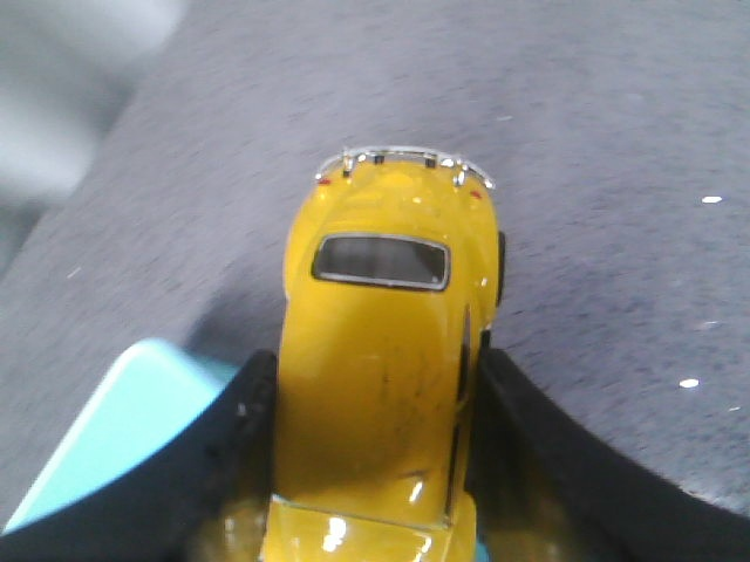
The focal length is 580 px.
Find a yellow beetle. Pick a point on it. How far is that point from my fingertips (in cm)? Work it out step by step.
Where the fingertips would meet: pixel (373, 421), depth ≈ 11.6 cm
Yellow beetle: pixel (394, 258), depth ≈ 10.3 cm
Ahead = object depth − fingertip depth = 10.3 − 11.6 = -1.3 cm
Right of the fingertips ≈ 0.4 cm
Down from the fingertips ≈ -3.3 cm
Straight-line distance = √(ahead² + right² + down²) = √((-1.3)² + 0.4² + (-3.3)²) = 3.6 cm
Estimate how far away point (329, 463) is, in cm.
9.5
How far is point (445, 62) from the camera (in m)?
0.324
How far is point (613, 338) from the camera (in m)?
0.268
